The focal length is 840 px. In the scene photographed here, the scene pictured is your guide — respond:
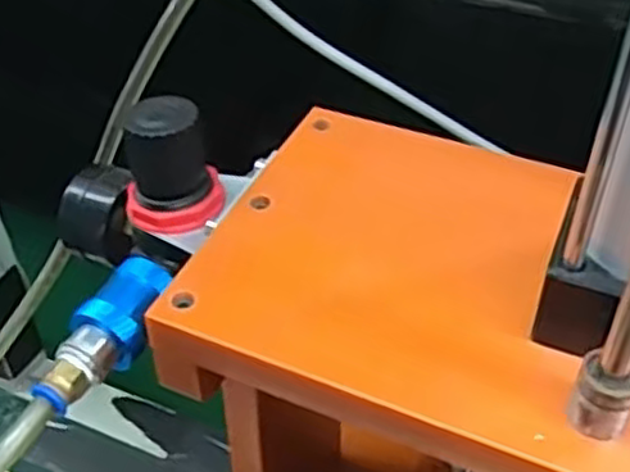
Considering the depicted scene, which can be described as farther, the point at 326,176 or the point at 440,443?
the point at 326,176

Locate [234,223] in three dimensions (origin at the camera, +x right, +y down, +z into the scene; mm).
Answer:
(-27, -4, 281)

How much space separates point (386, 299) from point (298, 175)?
0.065m

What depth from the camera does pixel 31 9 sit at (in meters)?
0.601

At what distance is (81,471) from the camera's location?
63.3cm

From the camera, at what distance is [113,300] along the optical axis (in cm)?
29.9

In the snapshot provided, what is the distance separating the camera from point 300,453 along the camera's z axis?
17.22 inches

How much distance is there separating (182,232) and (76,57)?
1.287 ft

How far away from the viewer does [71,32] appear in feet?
2.076

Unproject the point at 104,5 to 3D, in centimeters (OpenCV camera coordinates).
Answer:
(-16.2, -17.7, 63.9)

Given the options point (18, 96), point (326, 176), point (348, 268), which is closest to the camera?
point (348, 268)

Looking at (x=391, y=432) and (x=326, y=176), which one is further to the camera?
(x=326, y=176)

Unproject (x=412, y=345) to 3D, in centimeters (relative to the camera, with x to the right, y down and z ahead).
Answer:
(2.8, 3.1, 24.3)

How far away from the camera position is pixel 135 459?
2.068 ft

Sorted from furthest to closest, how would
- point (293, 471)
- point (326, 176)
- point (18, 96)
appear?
point (18, 96)
point (293, 471)
point (326, 176)

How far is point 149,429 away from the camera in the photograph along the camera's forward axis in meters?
0.651

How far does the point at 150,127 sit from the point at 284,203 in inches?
2.08

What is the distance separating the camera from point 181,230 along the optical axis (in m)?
0.304

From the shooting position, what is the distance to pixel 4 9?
1.915 feet

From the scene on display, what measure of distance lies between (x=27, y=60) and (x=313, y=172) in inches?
15.57

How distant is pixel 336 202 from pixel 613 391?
11.5 centimetres

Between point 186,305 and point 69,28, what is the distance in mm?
442

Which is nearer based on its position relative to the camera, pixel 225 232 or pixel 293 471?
pixel 225 232
